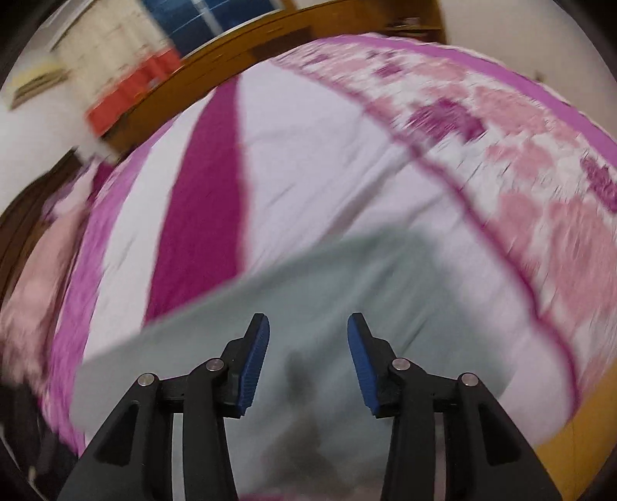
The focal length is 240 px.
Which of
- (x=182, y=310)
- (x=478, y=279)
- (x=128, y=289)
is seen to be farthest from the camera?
(x=128, y=289)

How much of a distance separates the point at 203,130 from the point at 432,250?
66.6cm

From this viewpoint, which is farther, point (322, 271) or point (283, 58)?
point (283, 58)

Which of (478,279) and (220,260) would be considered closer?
(478,279)

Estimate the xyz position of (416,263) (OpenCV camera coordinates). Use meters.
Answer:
(0.078, 0.002, 0.157)

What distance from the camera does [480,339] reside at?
0.112 m

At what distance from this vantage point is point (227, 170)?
339 millimetres

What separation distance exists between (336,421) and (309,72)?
680 millimetres

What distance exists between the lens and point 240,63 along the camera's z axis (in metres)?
1.465

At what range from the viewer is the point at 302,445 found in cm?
12.3

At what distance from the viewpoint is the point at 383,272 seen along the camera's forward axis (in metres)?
0.165

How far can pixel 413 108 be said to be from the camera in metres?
0.240

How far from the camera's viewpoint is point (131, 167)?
860mm

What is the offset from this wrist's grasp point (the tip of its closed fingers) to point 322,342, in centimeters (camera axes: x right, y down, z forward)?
(1.0, 2.1, 3.0)

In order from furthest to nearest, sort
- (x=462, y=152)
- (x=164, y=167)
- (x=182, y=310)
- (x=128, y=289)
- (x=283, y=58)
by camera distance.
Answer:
(x=283, y=58)
(x=164, y=167)
(x=128, y=289)
(x=182, y=310)
(x=462, y=152)

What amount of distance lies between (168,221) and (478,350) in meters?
0.431

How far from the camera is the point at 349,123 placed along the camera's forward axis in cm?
27.1

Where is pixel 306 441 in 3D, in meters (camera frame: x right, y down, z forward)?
(0.000, 0.120, 0.124)

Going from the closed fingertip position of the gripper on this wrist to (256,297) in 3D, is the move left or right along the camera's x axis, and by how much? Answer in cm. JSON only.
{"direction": "left", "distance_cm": 4.4}

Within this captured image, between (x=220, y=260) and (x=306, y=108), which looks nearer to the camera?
(x=220, y=260)

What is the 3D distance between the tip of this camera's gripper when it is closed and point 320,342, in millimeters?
38

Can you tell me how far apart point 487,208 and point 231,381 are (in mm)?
205

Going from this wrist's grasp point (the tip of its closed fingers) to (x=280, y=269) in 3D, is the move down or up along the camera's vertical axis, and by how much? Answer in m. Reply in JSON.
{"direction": "up", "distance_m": 0.028}

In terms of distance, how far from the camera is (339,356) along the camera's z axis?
0.489ft

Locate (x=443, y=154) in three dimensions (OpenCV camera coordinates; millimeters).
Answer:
(134, -104, 189)

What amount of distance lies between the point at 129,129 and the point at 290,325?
2558mm

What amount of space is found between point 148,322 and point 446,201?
0.352 m
